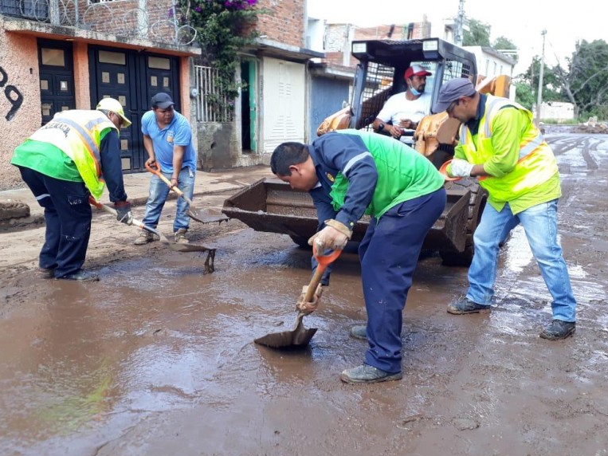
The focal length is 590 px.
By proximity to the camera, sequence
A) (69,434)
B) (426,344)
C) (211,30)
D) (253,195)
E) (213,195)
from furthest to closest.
(211,30)
(213,195)
(253,195)
(426,344)
(69,434)

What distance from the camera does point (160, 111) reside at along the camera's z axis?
596 centimetres

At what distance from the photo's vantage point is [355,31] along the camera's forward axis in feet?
90.8

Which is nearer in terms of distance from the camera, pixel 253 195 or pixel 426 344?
pixel 426 344

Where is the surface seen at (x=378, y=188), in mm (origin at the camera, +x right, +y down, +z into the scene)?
(389, -205, 3046)

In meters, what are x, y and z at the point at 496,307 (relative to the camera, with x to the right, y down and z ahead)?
(1.45, 0.60, 4.42)

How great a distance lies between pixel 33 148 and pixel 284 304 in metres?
2.30

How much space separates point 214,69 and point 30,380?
10596mm

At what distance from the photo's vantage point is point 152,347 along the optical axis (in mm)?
3541

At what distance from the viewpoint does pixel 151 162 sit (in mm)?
6079

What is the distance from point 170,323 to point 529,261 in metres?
3.67

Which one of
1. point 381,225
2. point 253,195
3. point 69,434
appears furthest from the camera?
point 253,195

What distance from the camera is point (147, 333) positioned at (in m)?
3.76

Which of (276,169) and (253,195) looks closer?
(276,169)

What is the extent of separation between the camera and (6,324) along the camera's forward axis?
3865mm

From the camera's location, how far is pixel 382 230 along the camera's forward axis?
308 cm

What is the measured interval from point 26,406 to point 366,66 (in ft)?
16.4

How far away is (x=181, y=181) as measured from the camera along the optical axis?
638cm

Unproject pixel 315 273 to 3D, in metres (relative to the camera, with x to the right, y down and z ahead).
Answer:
(0.06, 0.24, 3.08)

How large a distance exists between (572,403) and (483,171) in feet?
5.21

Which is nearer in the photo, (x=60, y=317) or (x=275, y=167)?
(x=275, y=167)

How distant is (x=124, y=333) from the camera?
376 centimetres

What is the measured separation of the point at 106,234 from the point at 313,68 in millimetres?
10737
